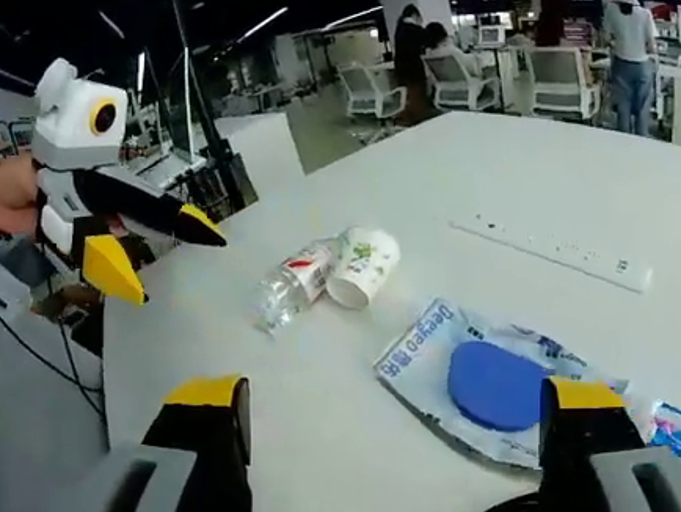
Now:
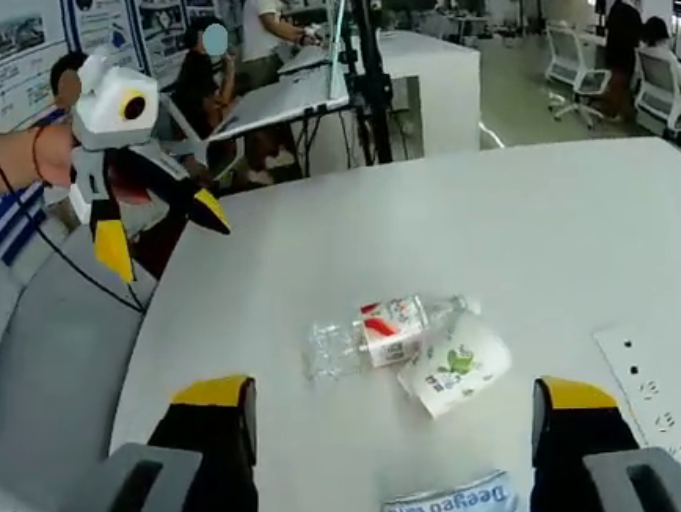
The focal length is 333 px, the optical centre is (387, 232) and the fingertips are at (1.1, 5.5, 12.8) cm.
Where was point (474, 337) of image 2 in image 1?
[365, 235]
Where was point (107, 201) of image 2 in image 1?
[91, 218]
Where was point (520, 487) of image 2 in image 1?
[456, 301]
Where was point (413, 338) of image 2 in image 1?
[325, 263]
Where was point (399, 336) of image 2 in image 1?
[316, 264]
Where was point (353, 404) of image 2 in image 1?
[308, 331]
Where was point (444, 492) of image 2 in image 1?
[408, 328]
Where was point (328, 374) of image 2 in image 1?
[279, 321]
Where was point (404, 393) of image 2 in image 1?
[339, 305]
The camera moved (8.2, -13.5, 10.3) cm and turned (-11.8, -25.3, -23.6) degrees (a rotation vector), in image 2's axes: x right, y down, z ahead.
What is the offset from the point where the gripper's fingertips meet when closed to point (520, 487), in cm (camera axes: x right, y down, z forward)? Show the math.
Same point in image 1: (456, 301)
Lens distortion: too large to triangulate
Depth by eye ≈ 19.5 cm
Right of the camera ≈ 10.9 cm
Down from the camera ≈ 20.9 cm
From the fingertips = (right, down, depth) - fingertips = (10.9, 20.9, 19.5) - (1.1, 5.5, 12.8) = (9.8, 15.4, 6.7) cm
Between the fingers? no
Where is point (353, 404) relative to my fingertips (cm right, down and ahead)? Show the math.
Same point in image 1: (308, 331)
Lens distortion: too large to triangulate
Depth by eye ≈ 27.9 cm
Right of the camera ≈ -3.1 cm
Down from the camera ≈ 16.1 cm
From the fingertips = (right, down, depth) - fingertips = (-3.1, 16.1, 27.9) - (1.1, 5.5, 12.8) = (-4.2, 10.6, 15.1) cm
Between the fingers? no
